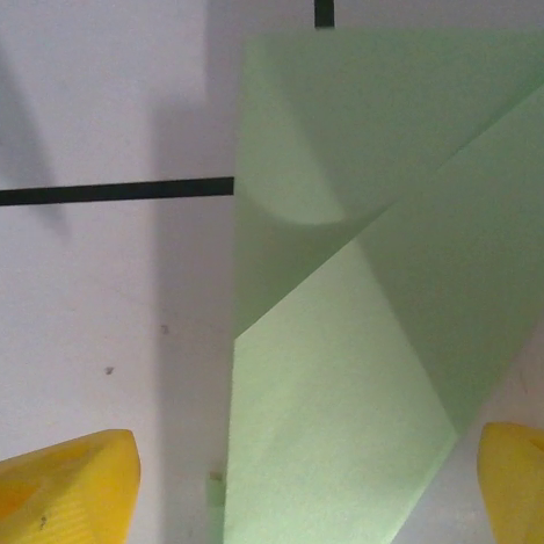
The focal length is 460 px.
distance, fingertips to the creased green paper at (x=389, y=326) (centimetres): 3.1
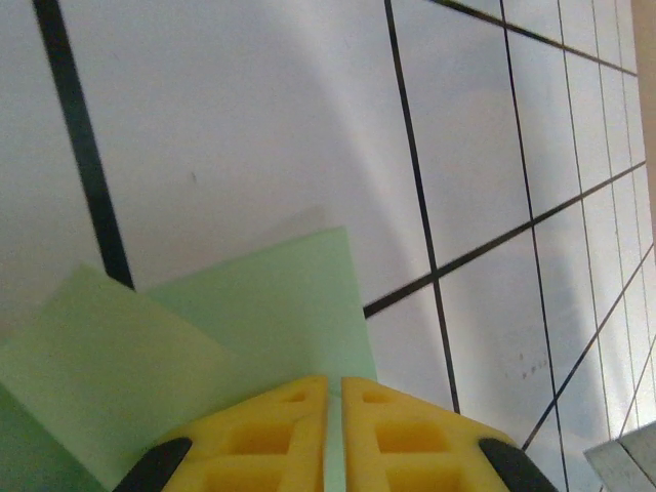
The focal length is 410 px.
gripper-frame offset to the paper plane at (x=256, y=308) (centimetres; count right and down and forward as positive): -1.7, -2.2, 0.4
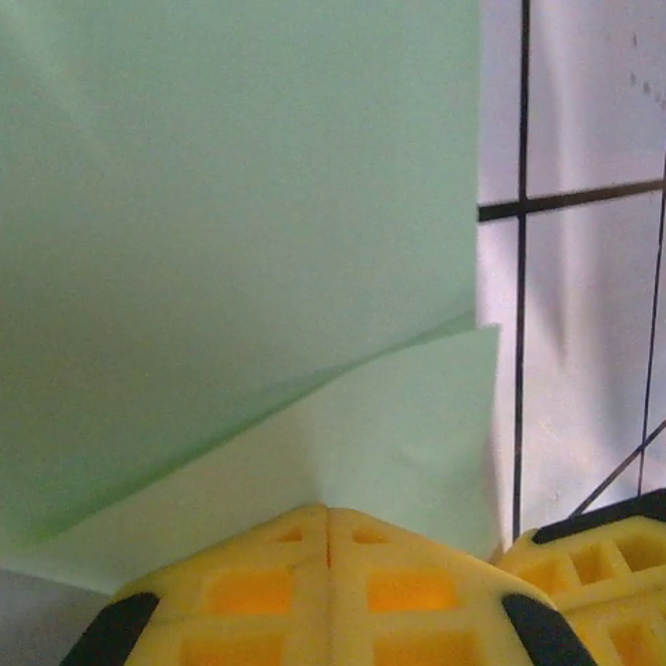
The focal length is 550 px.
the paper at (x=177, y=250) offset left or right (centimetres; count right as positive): -1.9
